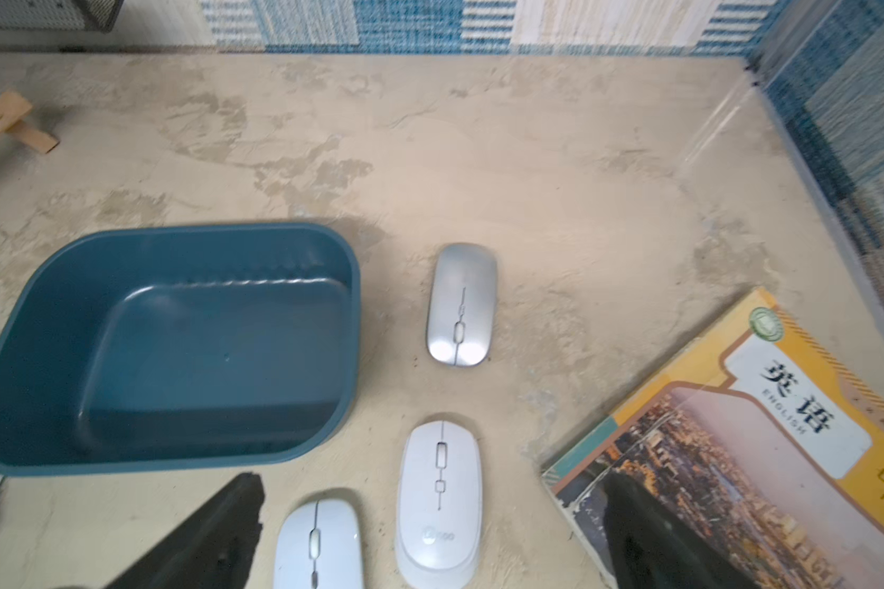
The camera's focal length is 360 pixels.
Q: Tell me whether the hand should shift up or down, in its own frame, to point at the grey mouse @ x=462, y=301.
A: down
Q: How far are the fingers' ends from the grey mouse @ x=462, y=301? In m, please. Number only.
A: 0.215
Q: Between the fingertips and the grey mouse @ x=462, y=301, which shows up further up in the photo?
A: the grey mouse @ x=462, y=301
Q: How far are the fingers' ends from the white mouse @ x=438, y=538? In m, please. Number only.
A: 0.165
